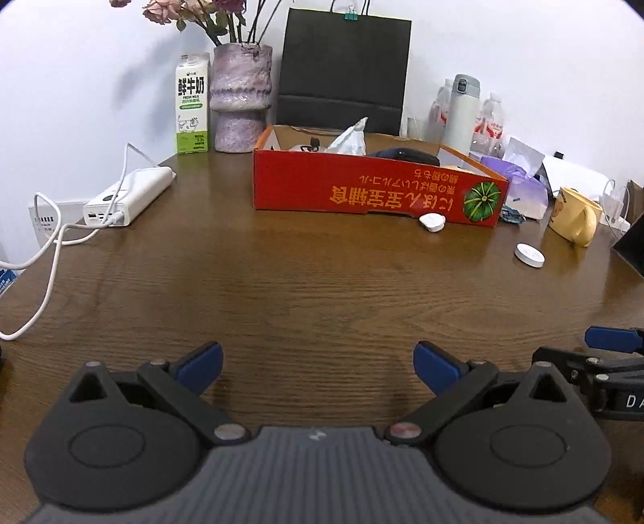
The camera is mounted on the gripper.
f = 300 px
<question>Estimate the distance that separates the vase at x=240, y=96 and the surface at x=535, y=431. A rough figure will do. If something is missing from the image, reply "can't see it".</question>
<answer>Roughly 63 cm.</answer>
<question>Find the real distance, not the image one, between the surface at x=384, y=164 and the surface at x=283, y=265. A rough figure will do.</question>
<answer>Roughly 16 cm.</answer>
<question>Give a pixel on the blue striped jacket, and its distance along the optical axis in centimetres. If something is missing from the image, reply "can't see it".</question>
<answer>can't see it</answer>
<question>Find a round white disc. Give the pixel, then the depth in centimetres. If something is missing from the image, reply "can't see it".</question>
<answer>x=529, y=254, 29 cm</answer>
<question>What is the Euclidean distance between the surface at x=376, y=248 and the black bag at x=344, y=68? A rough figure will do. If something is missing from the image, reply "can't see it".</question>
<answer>Roughly 43 cm.</answer>
